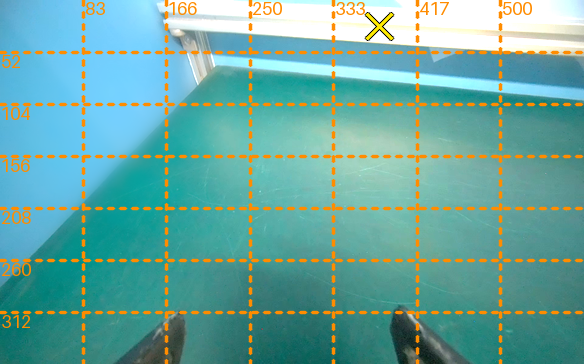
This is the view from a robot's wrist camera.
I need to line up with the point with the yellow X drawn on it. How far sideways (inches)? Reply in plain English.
Approximately 5 inches right.
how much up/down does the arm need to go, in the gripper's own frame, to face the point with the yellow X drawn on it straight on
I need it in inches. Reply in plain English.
6 inches up relative to the gripper axis.
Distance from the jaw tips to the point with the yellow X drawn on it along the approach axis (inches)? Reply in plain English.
Estimated 10 inches.
